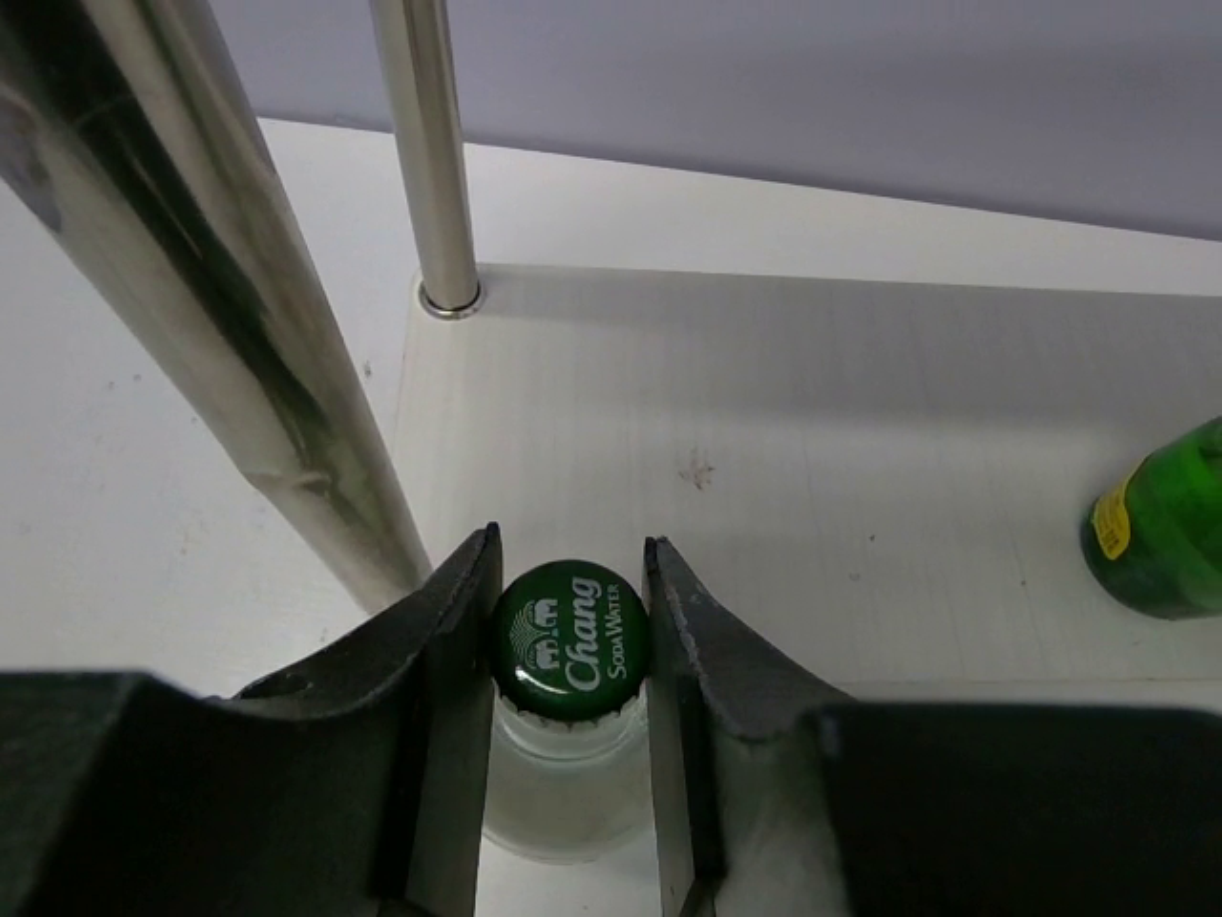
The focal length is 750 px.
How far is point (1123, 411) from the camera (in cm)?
35.5
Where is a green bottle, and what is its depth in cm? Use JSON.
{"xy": [1152, 533], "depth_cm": 28.1}
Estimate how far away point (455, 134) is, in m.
0.266
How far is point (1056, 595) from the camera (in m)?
0.313
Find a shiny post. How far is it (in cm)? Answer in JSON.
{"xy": [413, 27], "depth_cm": 22.3}
